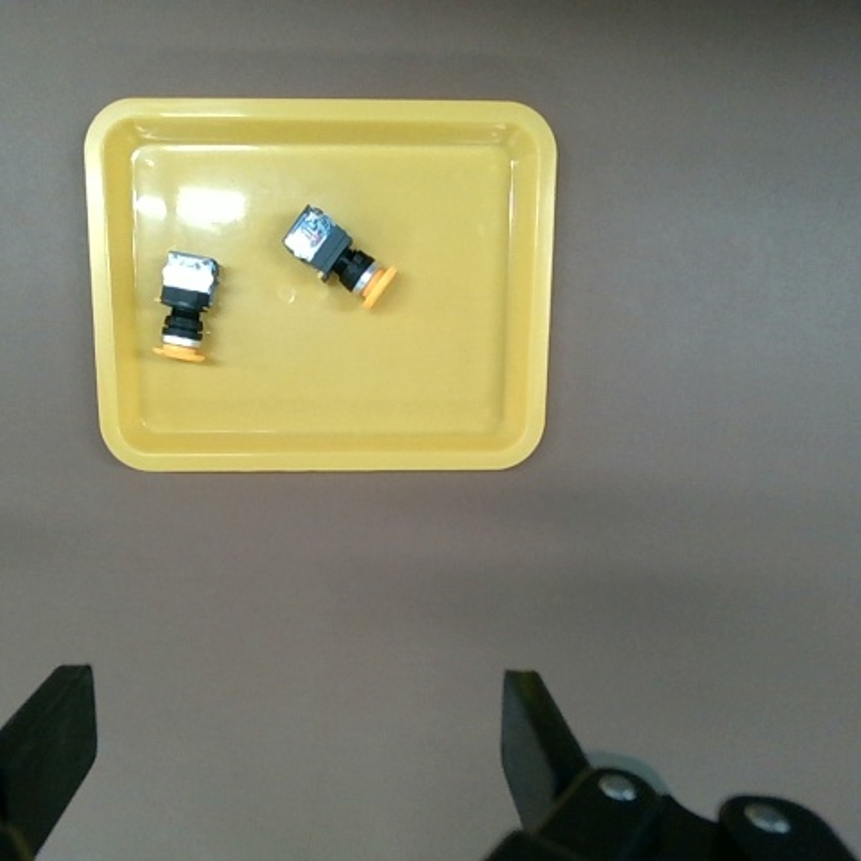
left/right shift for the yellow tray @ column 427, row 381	right: 7 centimetres
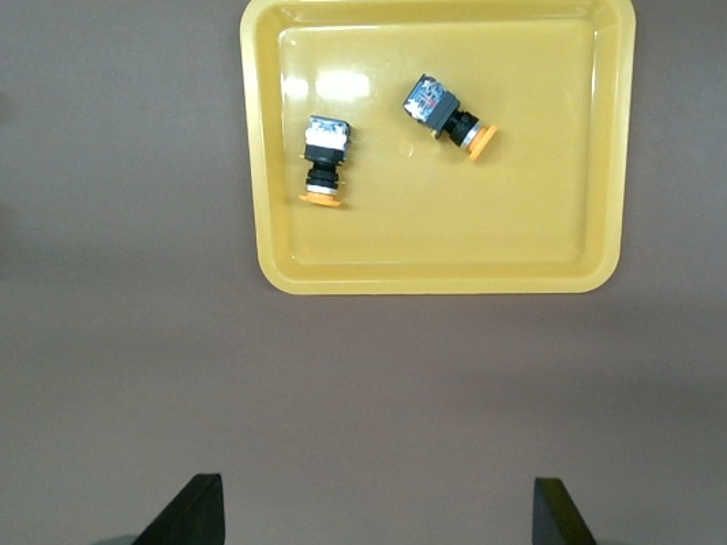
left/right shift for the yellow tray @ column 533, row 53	right: 12 centimetres
